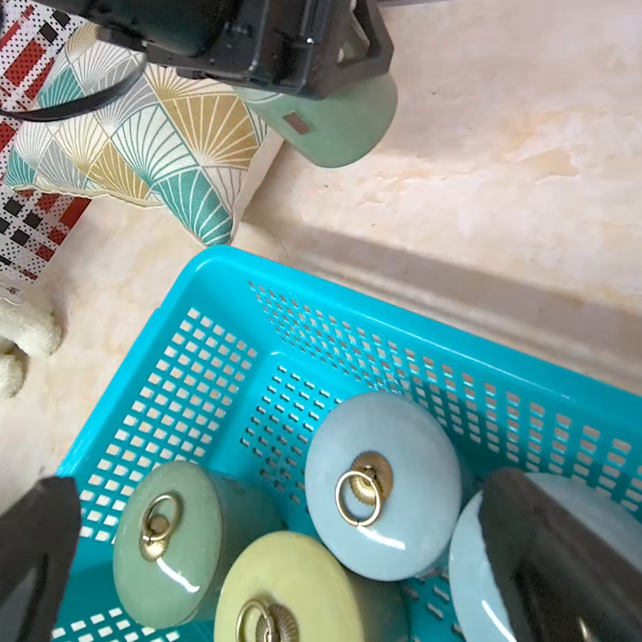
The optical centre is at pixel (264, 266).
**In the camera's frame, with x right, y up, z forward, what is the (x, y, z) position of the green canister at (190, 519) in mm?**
-48, -140, 254

